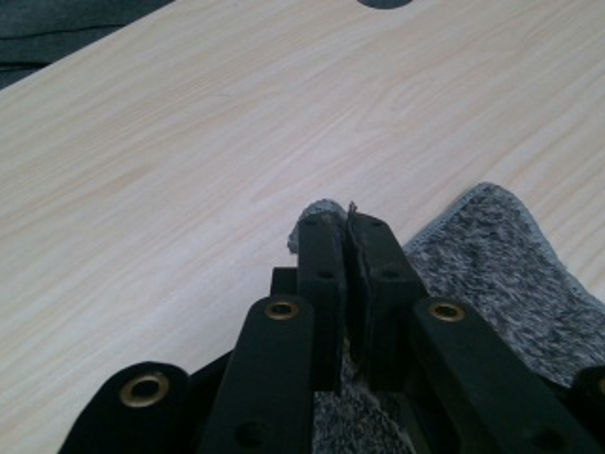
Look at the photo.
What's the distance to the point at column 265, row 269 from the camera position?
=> 206 millimeters
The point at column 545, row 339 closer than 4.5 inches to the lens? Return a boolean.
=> false
